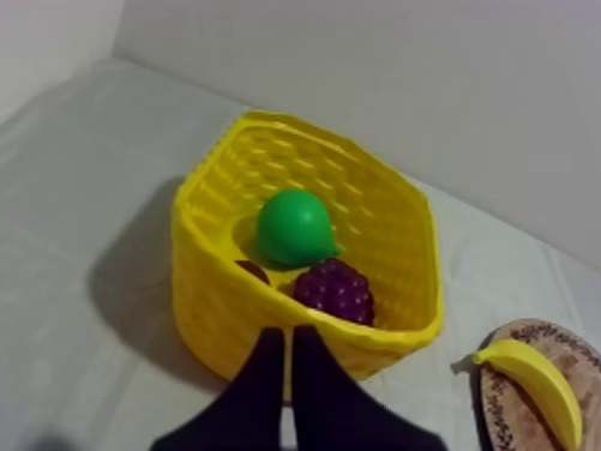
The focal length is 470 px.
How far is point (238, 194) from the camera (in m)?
0.41
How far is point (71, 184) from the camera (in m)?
0.42
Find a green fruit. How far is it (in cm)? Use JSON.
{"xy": [295, 228], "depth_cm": 38.5}
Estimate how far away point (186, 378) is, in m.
0.30
